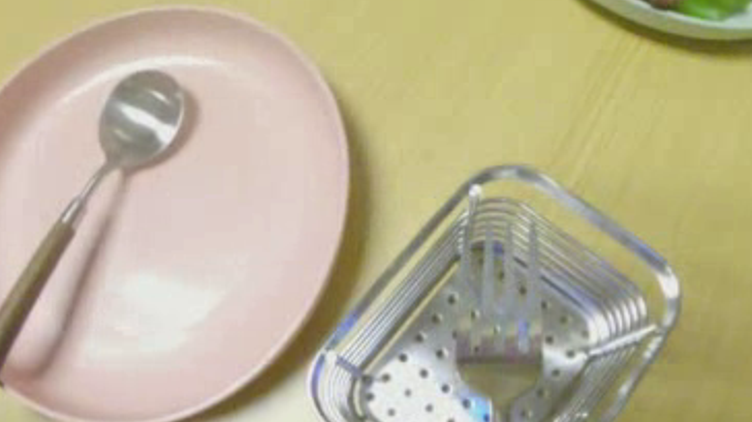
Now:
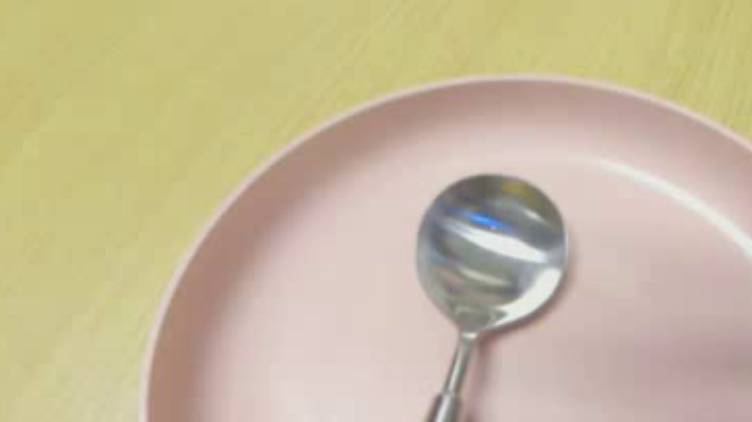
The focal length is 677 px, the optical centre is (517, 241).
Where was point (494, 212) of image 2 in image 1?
[139, 94]
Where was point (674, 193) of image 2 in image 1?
[264, 90]
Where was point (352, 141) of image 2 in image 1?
[76, 54]
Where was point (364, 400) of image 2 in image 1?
[55, 211]
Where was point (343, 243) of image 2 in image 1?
[67, 117]
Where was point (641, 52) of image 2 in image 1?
out of view
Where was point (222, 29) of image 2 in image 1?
out of view
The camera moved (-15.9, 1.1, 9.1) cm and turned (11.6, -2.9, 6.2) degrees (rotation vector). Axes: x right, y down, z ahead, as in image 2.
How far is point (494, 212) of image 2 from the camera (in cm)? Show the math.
Match in image 1: (139, 94)
Lens distortion: too large to triangulate
Depth: about 20.5 cm
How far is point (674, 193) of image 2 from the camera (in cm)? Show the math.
Match in image 1: (264, 90)
Lens distortion: too large to triangulate
Depth: about 21.7 cm
